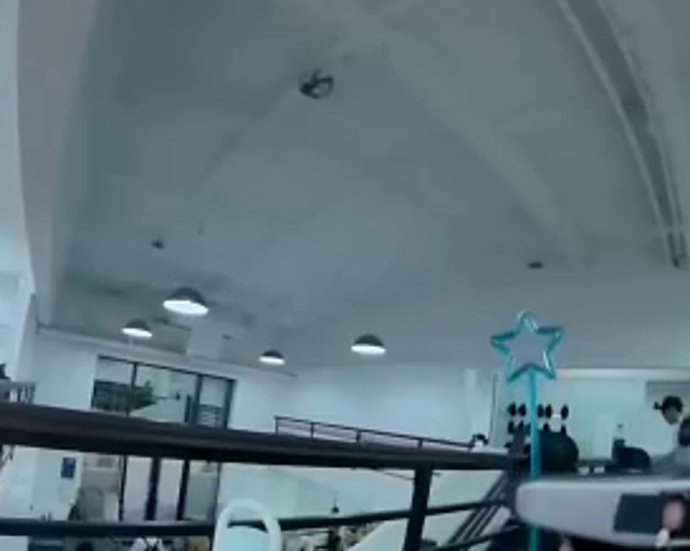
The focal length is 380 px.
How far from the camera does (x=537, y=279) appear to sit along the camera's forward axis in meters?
5.09

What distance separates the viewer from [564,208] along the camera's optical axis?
3.85m

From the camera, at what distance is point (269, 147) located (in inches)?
131.12

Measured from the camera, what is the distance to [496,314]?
5262mm

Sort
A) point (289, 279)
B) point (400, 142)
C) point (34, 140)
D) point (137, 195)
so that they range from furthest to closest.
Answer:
point (289, 279)
point (137, 195)
point (400, 142)
point (34, 140)

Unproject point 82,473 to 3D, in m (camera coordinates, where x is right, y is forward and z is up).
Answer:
(-4.386, 4.748, -3.144)

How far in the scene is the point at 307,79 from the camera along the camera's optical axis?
2.08m

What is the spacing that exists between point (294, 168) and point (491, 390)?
13.445ft

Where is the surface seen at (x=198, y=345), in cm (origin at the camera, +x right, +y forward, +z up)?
(-231.9, 567.9, -104.0)

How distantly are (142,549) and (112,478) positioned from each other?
6.622 ft

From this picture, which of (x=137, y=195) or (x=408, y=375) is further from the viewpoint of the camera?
(x=408, y=375)

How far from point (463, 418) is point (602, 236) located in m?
2.93

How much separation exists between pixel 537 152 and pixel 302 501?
5876mm

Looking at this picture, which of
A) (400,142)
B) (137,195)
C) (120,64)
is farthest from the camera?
(137,195)

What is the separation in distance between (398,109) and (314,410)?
4.37 meters

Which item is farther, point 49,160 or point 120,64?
point 120,64

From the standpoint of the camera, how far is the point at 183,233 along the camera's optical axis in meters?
4.46

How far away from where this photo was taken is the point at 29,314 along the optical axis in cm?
347.4

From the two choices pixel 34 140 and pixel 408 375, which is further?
pixel 408 375

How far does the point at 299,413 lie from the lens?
5.66m

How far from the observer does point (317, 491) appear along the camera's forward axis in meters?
5.68

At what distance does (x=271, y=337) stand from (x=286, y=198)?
9.731ft

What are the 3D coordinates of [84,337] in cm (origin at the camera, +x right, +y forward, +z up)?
(-389.7, 485.9, -74.7)
